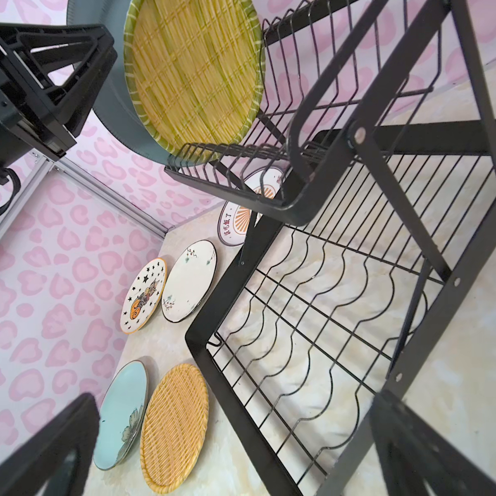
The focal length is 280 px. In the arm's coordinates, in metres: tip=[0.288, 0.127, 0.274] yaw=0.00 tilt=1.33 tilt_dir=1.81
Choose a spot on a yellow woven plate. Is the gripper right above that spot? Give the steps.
Yellow woven plate: pixel (193, 57)
Going straight down, the gripper lands at: (447, 478)
Error right in the image ≈ -0.017 m
Error up in the image ≈ 0.337 m
Image right, in the arm's axes = (cos(yaw), sin(yaw)) = (cos(0.00), sin(0.00)) = (1.000, 0.000)
Image up, in the arm's axes = (-sin(yaw), cos(yaw)) = (0.000, 1.000)
Move = error right × image right + error up × image up = -0.017 × (1.000, 0.000) + 0.337 × (0.000, 1.000) = (-0.017, 0.337) m
Target = tip + move = (0.288, 0.127) + (-0.017, 0.337) = (0.271, 0.464) m
Distance to move = √((-0.017)² + 0.337²) = 0.337 m
Lined up (within 0.02 m)? 0.337 ≥ 0.02, so no
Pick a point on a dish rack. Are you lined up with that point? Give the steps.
Dish rack: pixel (323, 319)
Going straight down, the gripper lands at: (447, 478)
Error right in the image ≈ -0.064 m
Error up in the image ≈ 0.159 m
Image right, in the arm's axes = (cos(yaw), sin(yaw)) = (cos(0.00), sin(0.00)) = (1.000, 0.000)
Image up, in the arm's axes = (-sin(yaw), cos(yaw)) = (0.000, 1.000)
Move = error right × image right + error up × image up = -0.064 × (1.000, 0.000) + 0.159 × (0.000, 1.000) = (-0.064, 0.159) m
Target = tip + move = (0.288, 0.127) + (-0.064, 0.159) = (0.224, 0.286) m
Distance to move = √((-0.064)² + 0.159²) = 0.171 m
Lined up (within 0.02 m)? 0.171 ≥ 0.02, so no
